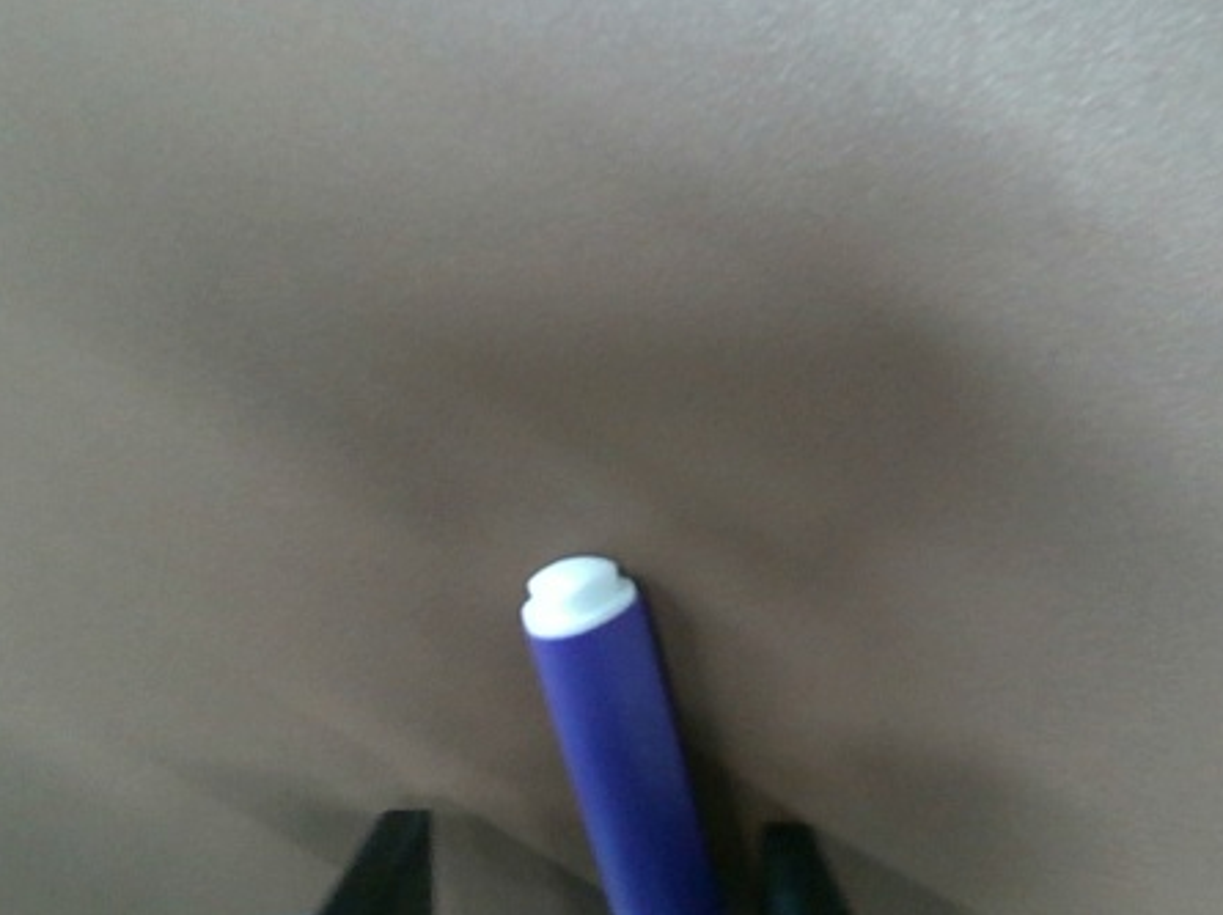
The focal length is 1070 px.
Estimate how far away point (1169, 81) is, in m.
0.115
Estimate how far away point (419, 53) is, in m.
0.125
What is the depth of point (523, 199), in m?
0.128
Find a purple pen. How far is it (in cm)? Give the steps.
Position in the image: (630, 831)
Edges: (595, 856), (703, 826)
Size in pixels = sqrt((703 - 595)**2 + (856 - 826)**2) = 112 px
Actual size ~ 1.5 cm
Distance = focal length * actual size / size in pixels = 1070 * 1.5 / 112 = 14.3 cm
